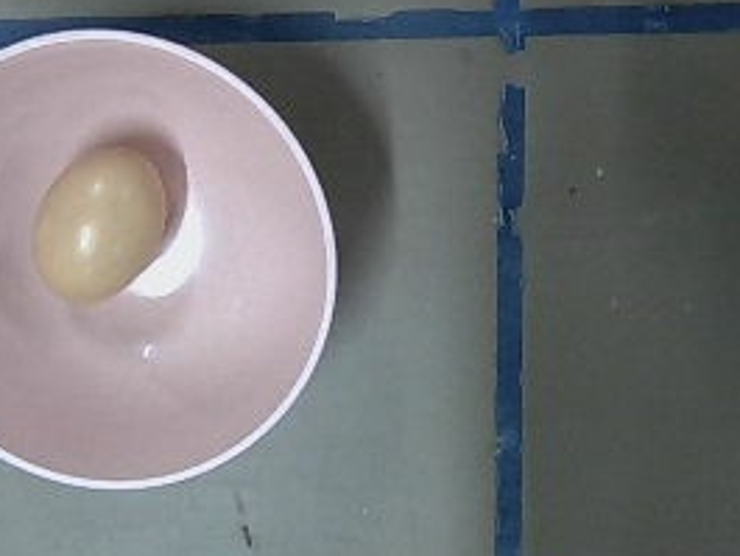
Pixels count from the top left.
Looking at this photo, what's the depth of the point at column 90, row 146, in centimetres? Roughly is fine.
around 47 cm

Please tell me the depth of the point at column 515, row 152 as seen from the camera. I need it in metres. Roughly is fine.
around 0.48 m

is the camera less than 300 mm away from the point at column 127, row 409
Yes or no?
no

